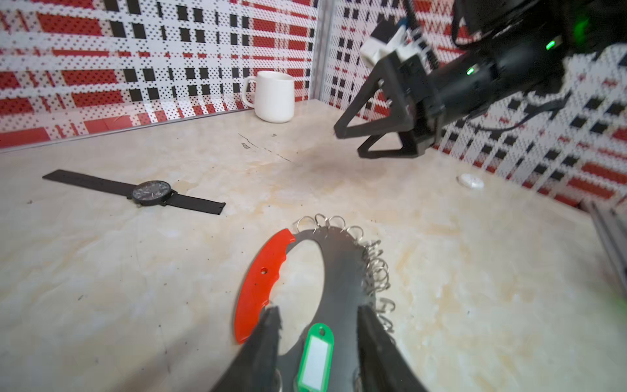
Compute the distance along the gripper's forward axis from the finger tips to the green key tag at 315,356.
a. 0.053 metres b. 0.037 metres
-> b. 0.037 metres
